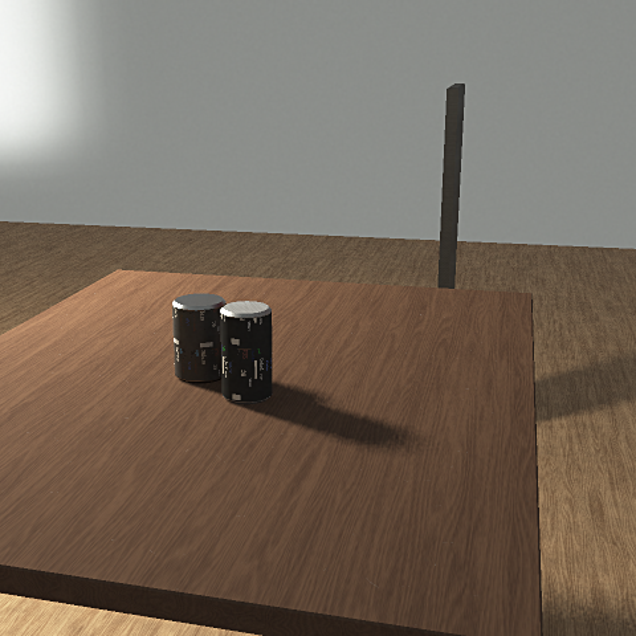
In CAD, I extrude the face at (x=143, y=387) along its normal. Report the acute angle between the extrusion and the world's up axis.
around 0 degrees

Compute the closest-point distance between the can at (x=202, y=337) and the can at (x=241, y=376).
around 1.4in

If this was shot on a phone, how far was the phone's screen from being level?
around 73 degrees

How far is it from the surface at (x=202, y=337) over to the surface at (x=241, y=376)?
around 3.9in

